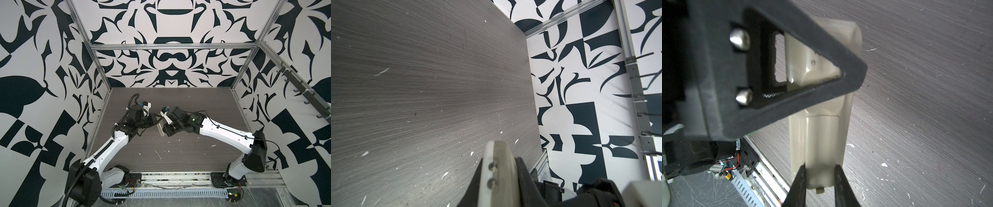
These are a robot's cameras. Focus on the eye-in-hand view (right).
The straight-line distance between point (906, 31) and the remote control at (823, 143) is 30.9 cm.
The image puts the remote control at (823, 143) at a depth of 8.4 cm.
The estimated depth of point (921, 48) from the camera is 24.4 cm.
